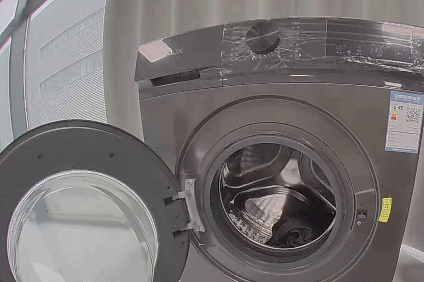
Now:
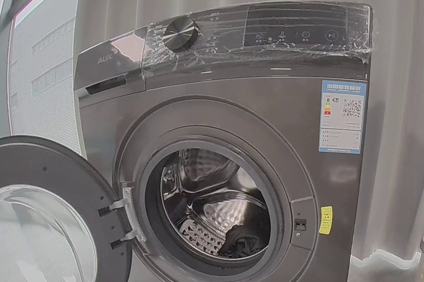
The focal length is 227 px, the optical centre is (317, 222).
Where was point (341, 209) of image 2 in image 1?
[399, 200]
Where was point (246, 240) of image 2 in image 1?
[299, 230]
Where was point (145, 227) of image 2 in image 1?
[206, 217]
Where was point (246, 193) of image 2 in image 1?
[290, 188]
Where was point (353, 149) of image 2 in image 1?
[412, 149]
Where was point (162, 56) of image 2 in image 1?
[242, 56]
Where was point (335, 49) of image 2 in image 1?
[403, 65]
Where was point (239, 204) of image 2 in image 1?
[280, 199]
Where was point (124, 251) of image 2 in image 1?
[185, 240]
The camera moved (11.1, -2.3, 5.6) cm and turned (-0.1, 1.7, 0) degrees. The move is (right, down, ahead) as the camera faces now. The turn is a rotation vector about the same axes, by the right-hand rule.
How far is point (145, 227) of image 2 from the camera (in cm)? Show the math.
Same point in image 1: (206, 217)
Lens distortion: too large to triangulate
Estimated depth ≈ 43.6 cm
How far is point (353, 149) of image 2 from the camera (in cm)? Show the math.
Same point in image 1: (412, 149)
Lens distortion: too large to triangulate
Estimated depth ≈ 34.9 cm
